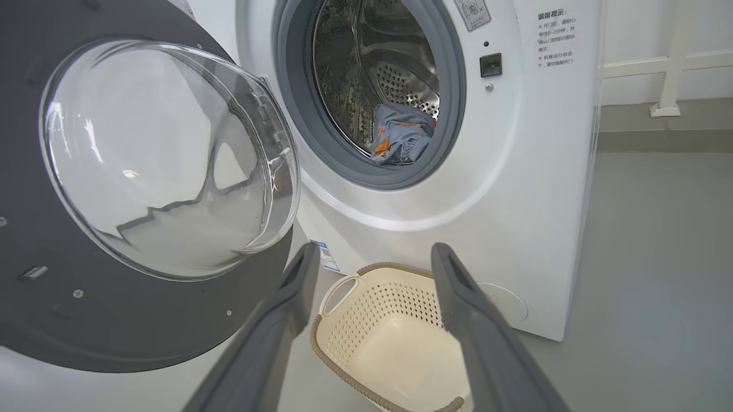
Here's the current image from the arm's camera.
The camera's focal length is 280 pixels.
distance from camera to the white front-loading washing machine near column 515, row 201 (cm):
33.9
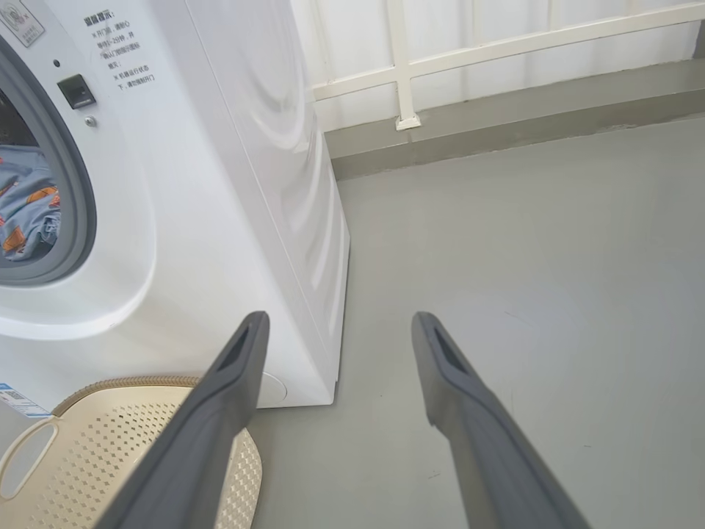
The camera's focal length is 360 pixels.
distance from camera to the white railing near column 402, row 73 (cm):
88.0
